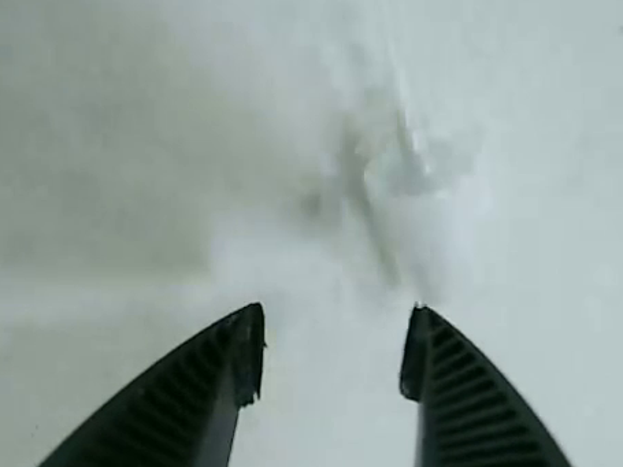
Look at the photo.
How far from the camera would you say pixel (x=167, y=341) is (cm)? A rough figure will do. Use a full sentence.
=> Pixel (x=167, y=341) has a depth from the camera of 14 centimetres.
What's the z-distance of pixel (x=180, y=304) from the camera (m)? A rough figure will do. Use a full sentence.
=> The range from the camera to pixel (x=180, y=304) is 0.14 metres.
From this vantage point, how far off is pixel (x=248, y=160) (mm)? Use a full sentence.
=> From where the picture was taken, pixel (x=248, y=160) is about 130 millimetres away.
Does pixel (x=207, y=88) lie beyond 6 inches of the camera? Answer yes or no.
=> no
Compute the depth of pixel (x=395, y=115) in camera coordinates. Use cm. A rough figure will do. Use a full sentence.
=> From the lens, pixel (x=395, y=115) is about 14 centimetres away.
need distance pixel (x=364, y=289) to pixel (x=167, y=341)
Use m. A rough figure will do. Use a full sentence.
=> Between pixel (x=364, y=289) and pixel (x=167, y=341), the distance is 0.05 metres.
